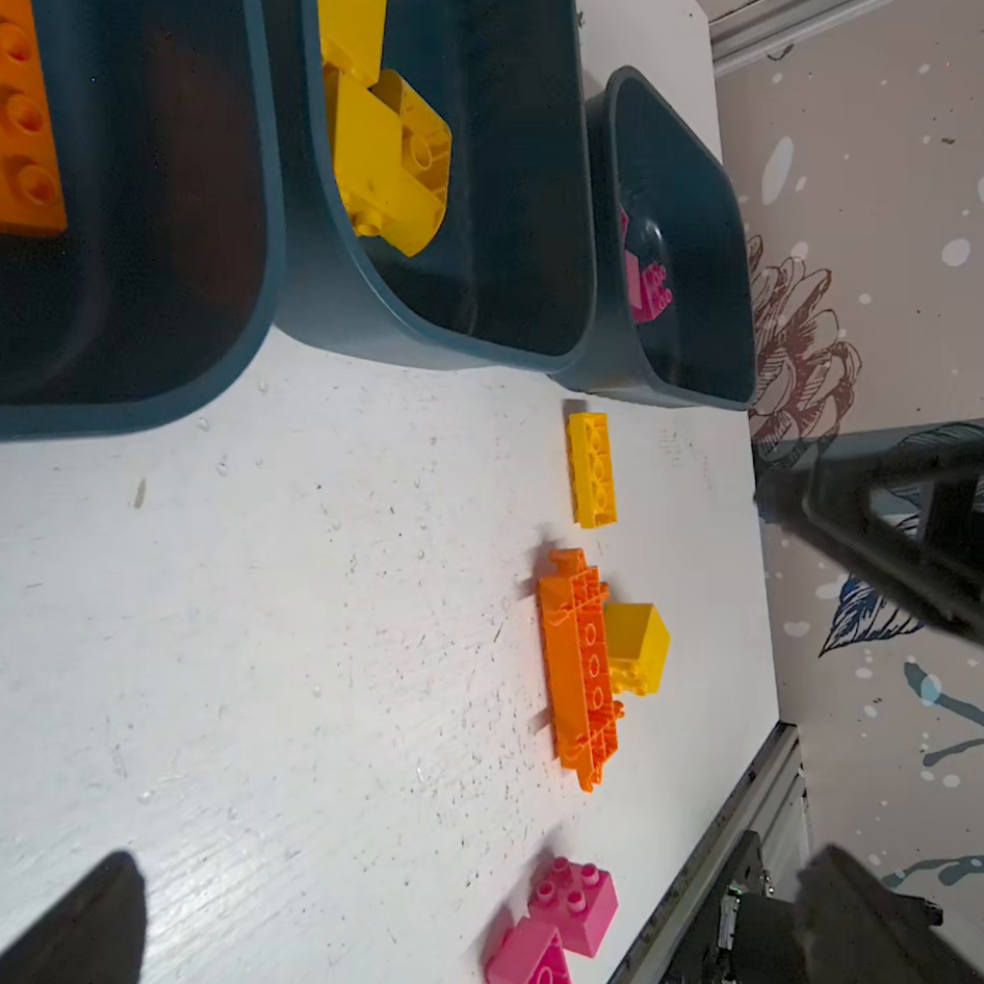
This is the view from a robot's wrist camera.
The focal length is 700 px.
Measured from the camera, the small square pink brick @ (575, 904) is 13.1 in away.
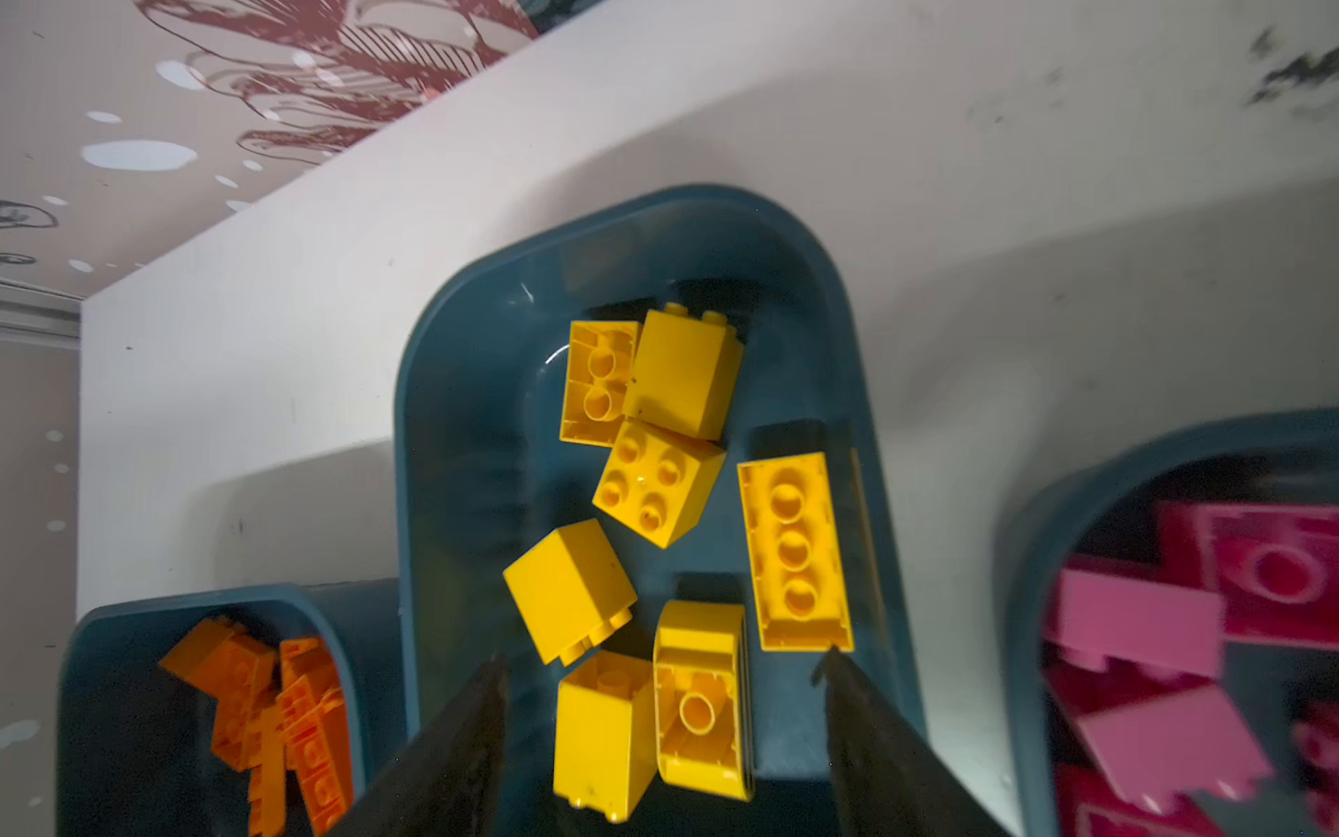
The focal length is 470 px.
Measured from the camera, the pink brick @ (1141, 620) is 4.8 in away.
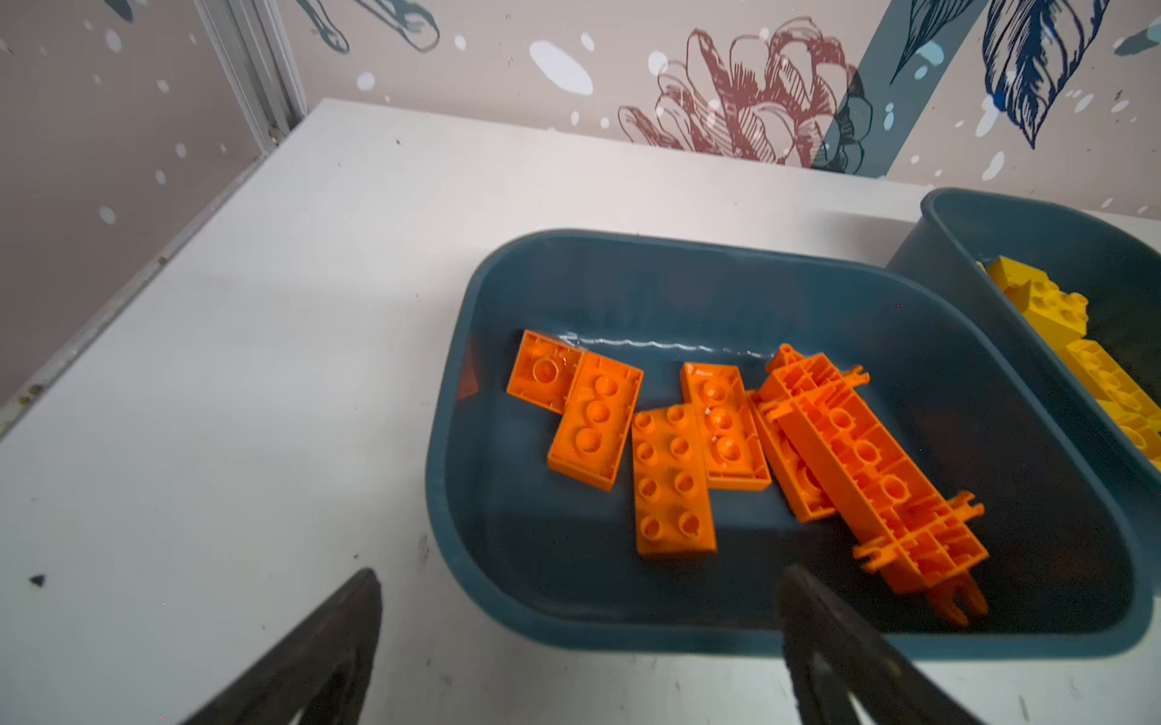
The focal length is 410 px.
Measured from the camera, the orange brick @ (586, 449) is 7.6 in away.
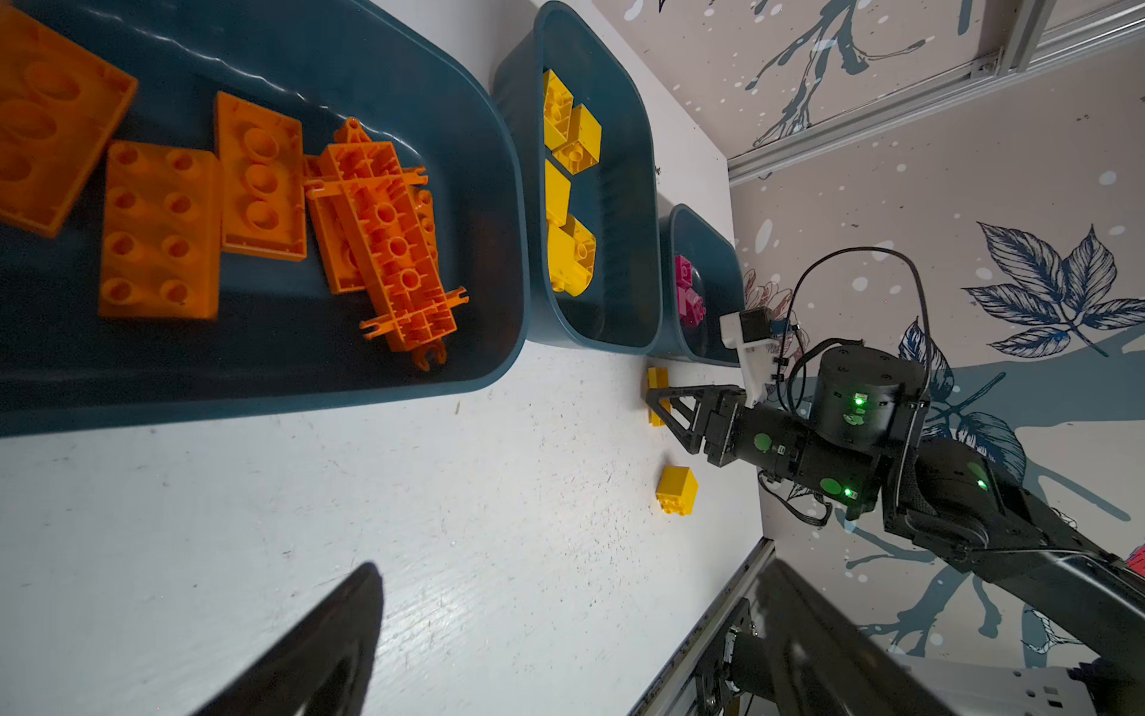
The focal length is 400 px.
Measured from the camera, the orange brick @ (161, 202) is 6.0 in away.
